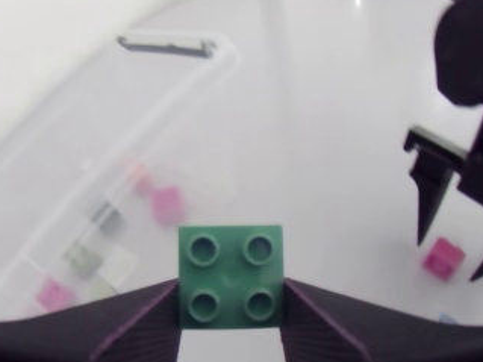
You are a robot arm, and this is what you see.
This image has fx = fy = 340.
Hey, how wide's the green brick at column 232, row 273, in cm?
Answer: Something like 2.9 cm.
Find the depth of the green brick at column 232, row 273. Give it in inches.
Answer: Roughly 3.7 in from the viewpoint.
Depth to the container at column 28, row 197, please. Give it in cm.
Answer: 30.7 cm.
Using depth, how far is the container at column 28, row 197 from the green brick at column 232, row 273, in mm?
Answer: Straight line: 298 mm.
